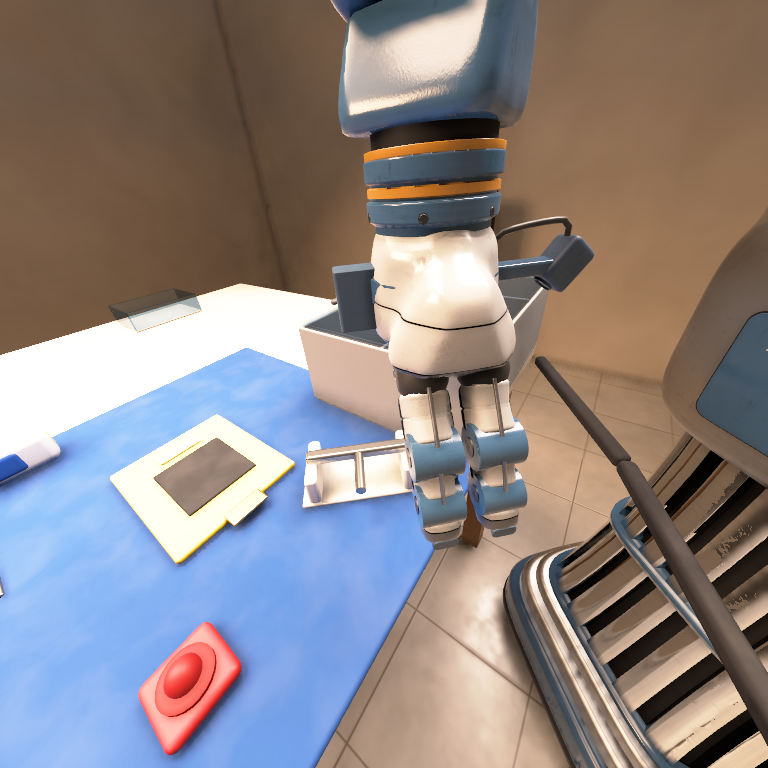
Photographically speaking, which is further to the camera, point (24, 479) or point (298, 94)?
point (298, 94)

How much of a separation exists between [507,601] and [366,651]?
2.516 feet

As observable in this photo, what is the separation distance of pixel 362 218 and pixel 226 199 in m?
1.161

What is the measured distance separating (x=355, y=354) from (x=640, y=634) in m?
0.655

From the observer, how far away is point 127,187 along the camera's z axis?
1.921 m

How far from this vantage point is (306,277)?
9.293ft

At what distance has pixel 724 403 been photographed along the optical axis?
32.9cm

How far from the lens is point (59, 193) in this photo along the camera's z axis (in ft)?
5.586

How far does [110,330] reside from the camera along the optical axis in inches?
32.88

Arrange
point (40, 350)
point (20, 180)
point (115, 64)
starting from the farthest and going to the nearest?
point (115, 64)
point (20, 180)
point (40, 350)

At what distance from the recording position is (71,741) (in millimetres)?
189

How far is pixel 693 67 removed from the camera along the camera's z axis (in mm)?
1089

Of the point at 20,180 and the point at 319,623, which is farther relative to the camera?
the point at 20,180

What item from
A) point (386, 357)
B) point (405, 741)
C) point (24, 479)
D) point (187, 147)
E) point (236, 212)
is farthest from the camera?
point (236, 212)

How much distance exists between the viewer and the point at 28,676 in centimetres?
21.7

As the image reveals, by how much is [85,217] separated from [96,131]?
488mm

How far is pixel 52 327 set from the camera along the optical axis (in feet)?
5.982

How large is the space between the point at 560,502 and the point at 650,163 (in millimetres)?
1446

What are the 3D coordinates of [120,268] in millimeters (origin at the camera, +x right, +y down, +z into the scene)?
(-1755, -769, 2001)

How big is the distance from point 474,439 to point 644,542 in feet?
1.968

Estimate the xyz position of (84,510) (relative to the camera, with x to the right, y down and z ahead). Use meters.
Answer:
(-0.333, 0.140, 0.334)

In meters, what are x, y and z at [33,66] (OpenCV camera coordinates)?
(-1.775, -1.608, 1.521)

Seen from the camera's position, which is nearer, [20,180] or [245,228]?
[20,180]
